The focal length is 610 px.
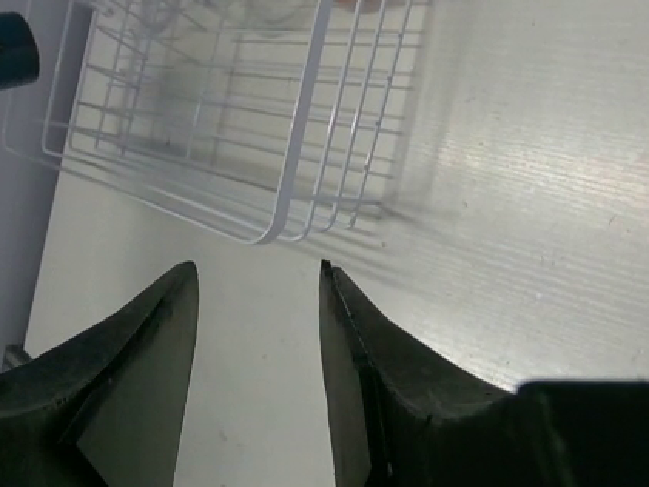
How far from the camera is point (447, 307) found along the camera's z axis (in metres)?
0.387

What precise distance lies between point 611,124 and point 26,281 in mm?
718

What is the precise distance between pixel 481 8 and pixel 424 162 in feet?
0.340

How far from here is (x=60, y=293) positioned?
713mm

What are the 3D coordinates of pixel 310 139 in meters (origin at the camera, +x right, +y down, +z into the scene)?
(-0.011, -0.081, 0.467)

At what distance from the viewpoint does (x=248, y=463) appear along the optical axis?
491 mm

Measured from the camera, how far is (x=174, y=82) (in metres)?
0.591

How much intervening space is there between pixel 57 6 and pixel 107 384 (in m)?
0.772

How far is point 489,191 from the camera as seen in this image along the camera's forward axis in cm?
37.4

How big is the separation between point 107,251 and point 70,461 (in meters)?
0.627

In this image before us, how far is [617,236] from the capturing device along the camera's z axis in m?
0.327

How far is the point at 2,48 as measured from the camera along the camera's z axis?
1.571ft

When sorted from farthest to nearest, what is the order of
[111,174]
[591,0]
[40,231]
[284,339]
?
[40,231], [111,174], [284,339], [591,0]

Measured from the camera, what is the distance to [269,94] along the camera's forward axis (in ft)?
1.646

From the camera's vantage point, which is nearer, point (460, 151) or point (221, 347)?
point (460, 151)

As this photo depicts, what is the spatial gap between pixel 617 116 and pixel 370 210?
165mm

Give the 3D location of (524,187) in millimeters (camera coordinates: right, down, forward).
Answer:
(116, -33, 360)

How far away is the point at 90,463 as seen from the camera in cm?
6.9

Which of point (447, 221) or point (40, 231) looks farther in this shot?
point (40, 231)

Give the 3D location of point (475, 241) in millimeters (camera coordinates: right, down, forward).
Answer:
(92, -2, 378)

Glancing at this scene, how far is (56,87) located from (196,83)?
10.99 inches

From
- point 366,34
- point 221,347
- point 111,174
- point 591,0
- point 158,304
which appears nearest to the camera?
point 158,304

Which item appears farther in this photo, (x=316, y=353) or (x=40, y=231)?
(x=40, y=231)
